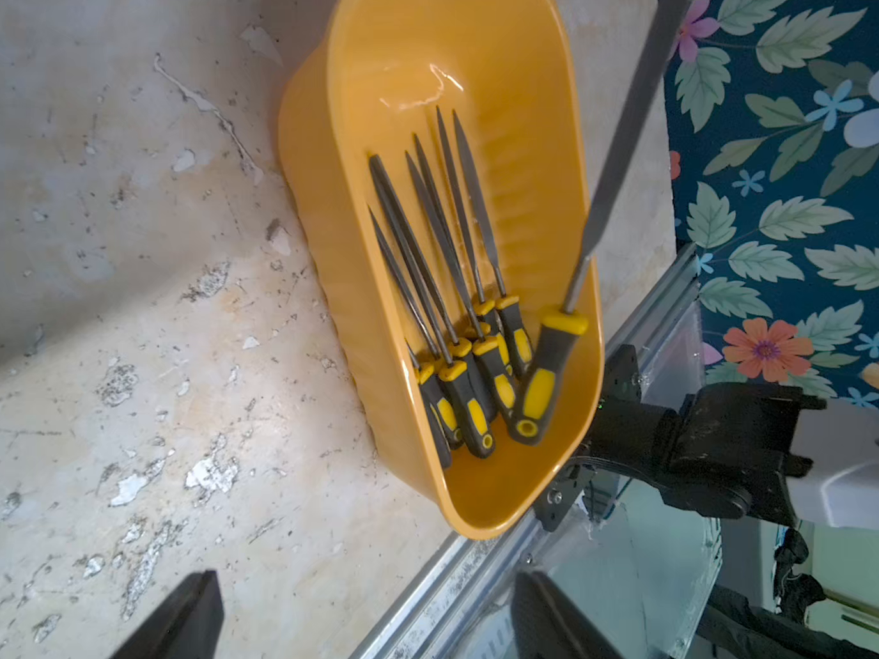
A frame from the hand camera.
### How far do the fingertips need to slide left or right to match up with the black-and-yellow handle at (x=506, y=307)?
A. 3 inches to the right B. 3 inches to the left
A

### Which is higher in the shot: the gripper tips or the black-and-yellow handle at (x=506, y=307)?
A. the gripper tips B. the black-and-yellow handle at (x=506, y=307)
B

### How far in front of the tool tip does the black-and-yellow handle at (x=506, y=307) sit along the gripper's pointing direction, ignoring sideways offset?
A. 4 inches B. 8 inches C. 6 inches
B

